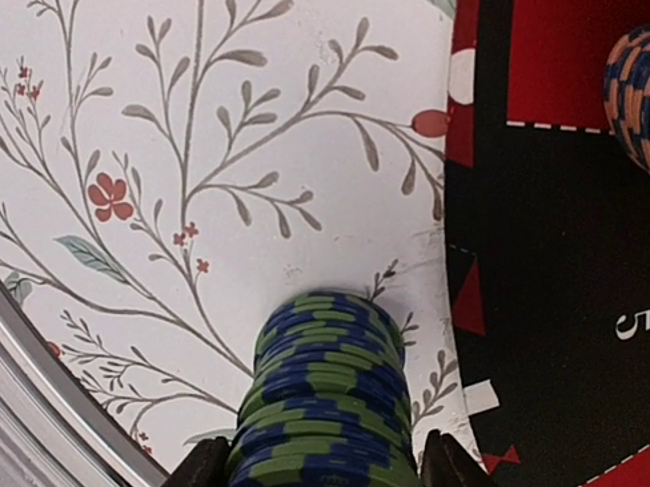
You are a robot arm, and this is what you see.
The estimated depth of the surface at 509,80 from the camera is 10.3 cm.
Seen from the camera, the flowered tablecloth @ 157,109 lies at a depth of 11.8 cm.
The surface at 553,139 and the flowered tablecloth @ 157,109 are 10.8 cm apart.
